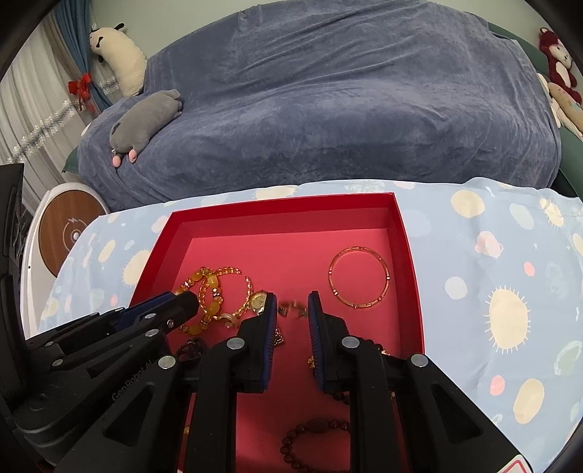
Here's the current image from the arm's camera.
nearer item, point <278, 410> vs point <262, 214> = point <278, 410>
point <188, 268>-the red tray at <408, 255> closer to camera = the red tray at <408, 255>
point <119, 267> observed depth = 28 centimeters
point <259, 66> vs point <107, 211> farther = point <107, 211>
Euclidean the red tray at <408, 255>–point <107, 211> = 131 centimeters
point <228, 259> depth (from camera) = 24 centimeters
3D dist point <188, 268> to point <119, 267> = 16 centimeters
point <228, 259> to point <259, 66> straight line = 97 centimeters
